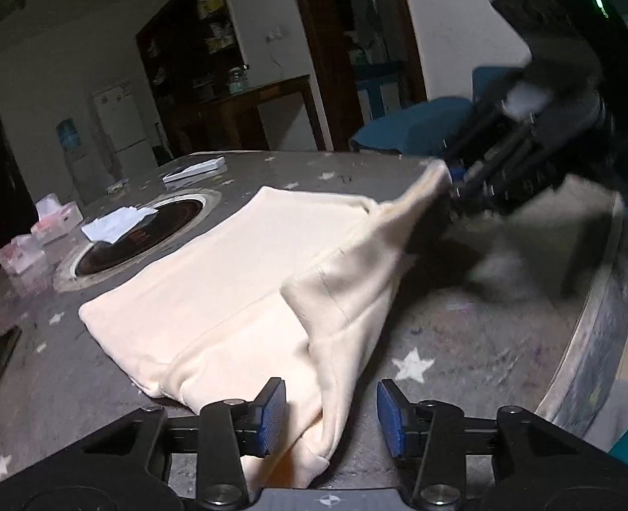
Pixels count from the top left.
* **the surface at [321, 158] observed depth:** 24.8 inches
* **viewer distance to the surface at [359, 445]:** 6.3 inches
* **the surface at [452, 3] to the surface at [590, 154] dist:** 78.2 inches
* **the surface at [447, 211] distance from lens:** 8.2 inches
